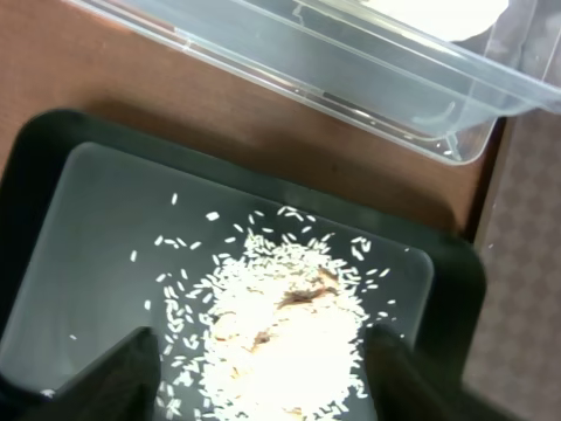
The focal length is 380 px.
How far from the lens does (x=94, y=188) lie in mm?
233

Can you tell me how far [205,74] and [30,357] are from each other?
210mm

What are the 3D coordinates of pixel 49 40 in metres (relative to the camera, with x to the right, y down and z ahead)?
(-0.151, -0.111, 0.238)

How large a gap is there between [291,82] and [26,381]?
0.824 ft

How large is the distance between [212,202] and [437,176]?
15.1 centimetres

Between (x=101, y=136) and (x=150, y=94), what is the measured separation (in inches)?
1.74

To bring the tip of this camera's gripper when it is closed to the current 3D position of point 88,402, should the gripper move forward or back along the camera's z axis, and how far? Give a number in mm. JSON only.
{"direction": "back", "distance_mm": 32}

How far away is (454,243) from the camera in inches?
8.78

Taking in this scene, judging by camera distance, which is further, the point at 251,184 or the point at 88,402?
the point at 251,184

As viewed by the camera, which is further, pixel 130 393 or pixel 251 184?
pixel 251 184

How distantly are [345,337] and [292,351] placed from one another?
0.037 meters

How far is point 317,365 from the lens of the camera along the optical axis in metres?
0.234

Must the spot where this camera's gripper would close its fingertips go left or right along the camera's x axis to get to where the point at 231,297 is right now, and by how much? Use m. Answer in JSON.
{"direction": "left", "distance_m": 0.024}

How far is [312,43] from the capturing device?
0.188 m

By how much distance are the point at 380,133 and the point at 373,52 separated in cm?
8.5

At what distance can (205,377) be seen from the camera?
23.4 cm

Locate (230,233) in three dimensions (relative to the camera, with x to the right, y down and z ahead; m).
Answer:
(-0.032, 0.015, 0.241)

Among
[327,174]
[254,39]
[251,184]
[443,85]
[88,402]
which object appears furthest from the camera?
[327,174]

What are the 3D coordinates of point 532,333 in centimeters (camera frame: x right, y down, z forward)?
(16.6, 8.2, 25.9)

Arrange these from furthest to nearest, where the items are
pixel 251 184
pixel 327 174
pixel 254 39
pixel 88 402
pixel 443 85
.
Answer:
1. pixel 327 174
2. pixel 251 184
3. pixel 254 39
4. pixel 443 85
5. pixel 88 402

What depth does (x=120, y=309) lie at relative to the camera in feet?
0.757

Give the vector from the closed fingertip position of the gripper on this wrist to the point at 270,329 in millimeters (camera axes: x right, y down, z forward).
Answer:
(0, 37, 133)

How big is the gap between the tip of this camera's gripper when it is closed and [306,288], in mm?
145

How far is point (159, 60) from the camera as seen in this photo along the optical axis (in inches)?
9.62

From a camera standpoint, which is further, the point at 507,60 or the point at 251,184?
the point at 507,60

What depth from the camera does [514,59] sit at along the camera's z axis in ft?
0.825

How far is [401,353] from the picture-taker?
78 millimetres
